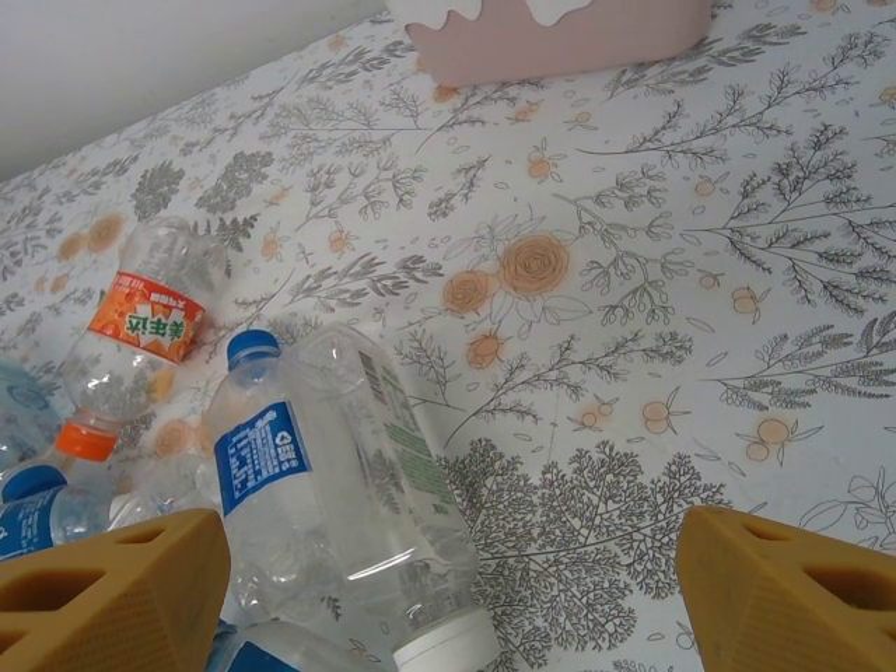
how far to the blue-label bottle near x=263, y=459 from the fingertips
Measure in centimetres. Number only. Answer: 18.2
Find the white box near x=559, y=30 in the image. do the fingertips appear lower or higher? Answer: lower
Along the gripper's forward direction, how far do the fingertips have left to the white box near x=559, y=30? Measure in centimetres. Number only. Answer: 29.0
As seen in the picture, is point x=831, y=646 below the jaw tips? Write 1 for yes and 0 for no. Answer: 1
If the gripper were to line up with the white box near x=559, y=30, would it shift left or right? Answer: right
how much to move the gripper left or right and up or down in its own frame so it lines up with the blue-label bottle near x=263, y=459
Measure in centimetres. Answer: 8.6 left, 9.1 down
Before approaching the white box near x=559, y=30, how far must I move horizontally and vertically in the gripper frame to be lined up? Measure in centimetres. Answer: 6.2 right, 9.0 up
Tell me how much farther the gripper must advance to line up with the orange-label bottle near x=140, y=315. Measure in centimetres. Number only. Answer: 23.6
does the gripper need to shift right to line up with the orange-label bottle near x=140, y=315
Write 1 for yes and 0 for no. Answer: 0
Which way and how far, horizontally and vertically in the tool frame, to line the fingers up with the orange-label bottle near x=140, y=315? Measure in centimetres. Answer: 18.9 left, 6.5 down
